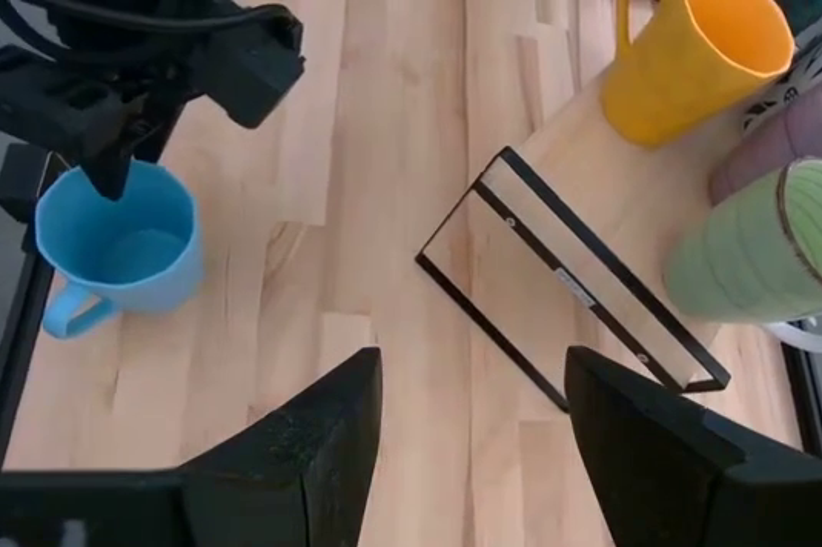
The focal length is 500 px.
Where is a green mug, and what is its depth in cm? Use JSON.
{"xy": [790, 258], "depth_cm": 26.3}
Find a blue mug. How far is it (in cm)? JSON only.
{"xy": [120, 246], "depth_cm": 38.3}
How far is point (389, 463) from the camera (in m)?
0.404
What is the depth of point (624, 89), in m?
0.367
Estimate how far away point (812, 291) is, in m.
0.262
